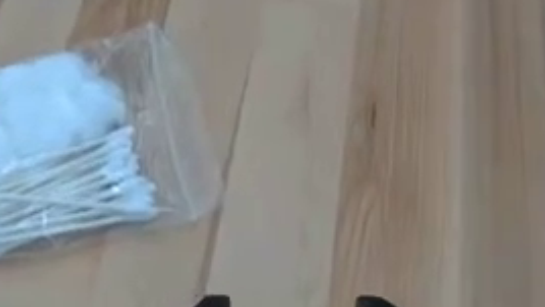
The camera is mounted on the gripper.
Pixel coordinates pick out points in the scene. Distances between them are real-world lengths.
| d(point (344, 139), point (169, 153)) | 7.0cm |
| point (312, 92) to point (456, 35) dist | 6.5cm |
| point (312, 92) z distance from camera | 27.4cm |
